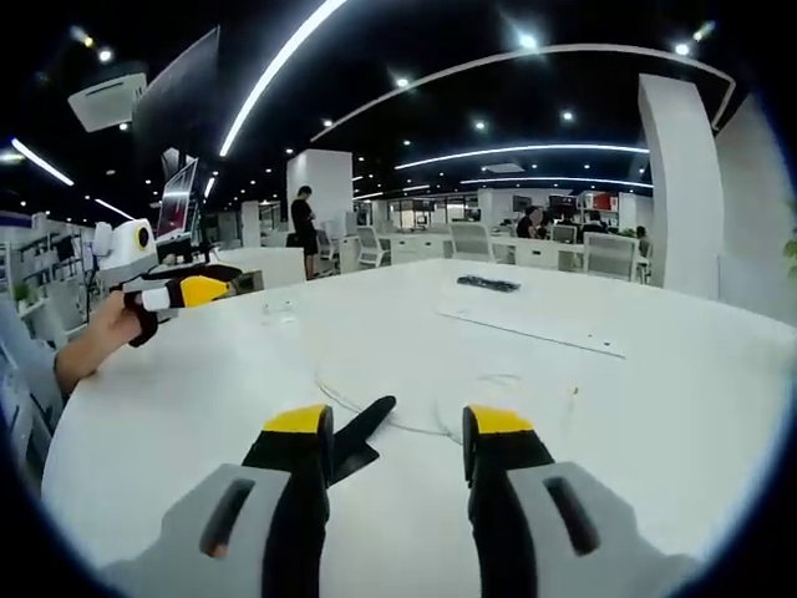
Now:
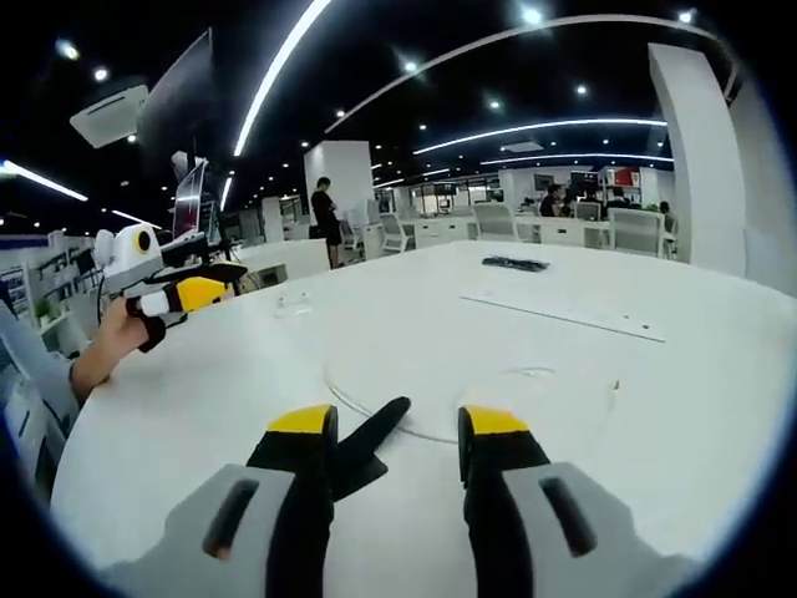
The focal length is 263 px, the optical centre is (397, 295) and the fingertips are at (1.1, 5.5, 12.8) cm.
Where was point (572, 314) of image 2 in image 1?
[539, 331]
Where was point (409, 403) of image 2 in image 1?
[394, 401]
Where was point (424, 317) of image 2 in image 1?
[402, 329]
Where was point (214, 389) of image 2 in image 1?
[206, 387]
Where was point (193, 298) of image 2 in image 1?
[195, 296]
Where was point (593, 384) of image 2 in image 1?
[555, 391]
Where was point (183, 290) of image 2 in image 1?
[186, 288]
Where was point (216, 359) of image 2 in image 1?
[203, 359]
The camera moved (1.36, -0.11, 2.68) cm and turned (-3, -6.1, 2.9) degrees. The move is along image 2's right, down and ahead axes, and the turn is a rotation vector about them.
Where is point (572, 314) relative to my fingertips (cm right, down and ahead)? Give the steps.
Match in image 1: (539, 331)
Lens distortion: too large to triangulate
Depth by eye ≈ 27.0 cm
Right of the camera ≈ 21.4 cm
Down from the camera ≈ 2.3 cm
Offset = (right, down, depth) - fingertips = (21.4, 2.3, 27.0) - (1.1, 5.5, 12.8) = (20.3, -3.2, 14.2) cm
If I closed now, would that point be between the fingertips? no
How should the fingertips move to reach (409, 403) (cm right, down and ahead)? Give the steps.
Match in image 1: (394, 401)
Lens distortion: small
With the camera's turn undone = (394, 401) rotated by (3, 6.1, -2.9) degrees = (427, 385)
Disparity in x = 427 - 409 = 18 px
Pixels from centre = 427 - 397 = 30 px
Depth = (focal length · move right - pixels from centre · move ahead) / disparity = (263 · 1.36 - 30 · 2.68) / 18 = (357.68 - 80.4) / 18 = 277.28 / 18 = 15.4 cm
Right of the camera ≈ 0.7 cm
Down from the camera ≈ 6.7 cm
Offset = (right, down, depth) - fingertips = (0.7, 6.7, 15.4) - (1.1, 5.5, 12.8) = (-0.4, 1.2, 2.6) cm
If I closed now, would that point be between the fingertips? no
